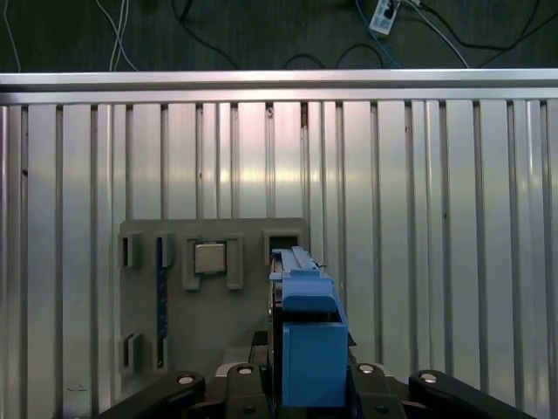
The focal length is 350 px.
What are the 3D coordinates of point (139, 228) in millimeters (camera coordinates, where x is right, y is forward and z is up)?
(-152, 380, -16)

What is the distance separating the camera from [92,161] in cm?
39.3

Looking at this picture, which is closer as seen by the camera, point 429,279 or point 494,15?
point 429,279

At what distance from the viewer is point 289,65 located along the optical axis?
4.059 feet

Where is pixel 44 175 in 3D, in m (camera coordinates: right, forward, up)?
(-0.266, 0.390, 0.043)

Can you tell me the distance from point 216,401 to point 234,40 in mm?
1330

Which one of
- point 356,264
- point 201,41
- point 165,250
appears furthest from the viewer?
point 201,41

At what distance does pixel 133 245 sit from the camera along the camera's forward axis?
0.362 meters

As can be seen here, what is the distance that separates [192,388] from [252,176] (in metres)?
0.306

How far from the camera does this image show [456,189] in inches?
15.60

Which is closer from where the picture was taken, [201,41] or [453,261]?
[453,261]

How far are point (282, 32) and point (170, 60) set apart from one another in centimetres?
41.7

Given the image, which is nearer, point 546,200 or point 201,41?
point 546,200

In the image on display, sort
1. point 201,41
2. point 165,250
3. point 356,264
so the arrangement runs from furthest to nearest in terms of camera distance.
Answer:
point 201,41 > point 356,264 > point 165,250

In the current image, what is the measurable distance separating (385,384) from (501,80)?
1.393 ft

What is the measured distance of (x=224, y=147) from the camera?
0.394 m

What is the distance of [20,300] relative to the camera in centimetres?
38.6

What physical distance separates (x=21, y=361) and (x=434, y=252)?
483 mm

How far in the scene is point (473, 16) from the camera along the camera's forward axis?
1.269m

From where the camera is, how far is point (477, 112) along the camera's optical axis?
402 millimetres

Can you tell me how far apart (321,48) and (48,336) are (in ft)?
3.943

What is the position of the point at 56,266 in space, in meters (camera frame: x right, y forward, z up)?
(-0.249, 0.387, -0.060)

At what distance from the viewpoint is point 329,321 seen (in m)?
0.118
